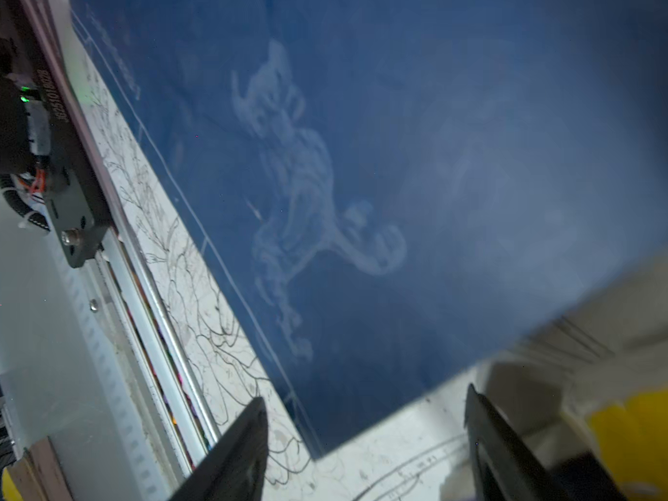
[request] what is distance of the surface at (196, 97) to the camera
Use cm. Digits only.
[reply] 9
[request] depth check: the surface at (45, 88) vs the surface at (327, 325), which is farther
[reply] surface at (45, 88)
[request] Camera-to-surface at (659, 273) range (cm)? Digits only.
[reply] 7
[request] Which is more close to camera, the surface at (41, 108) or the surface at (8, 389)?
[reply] surface at (41, 108)
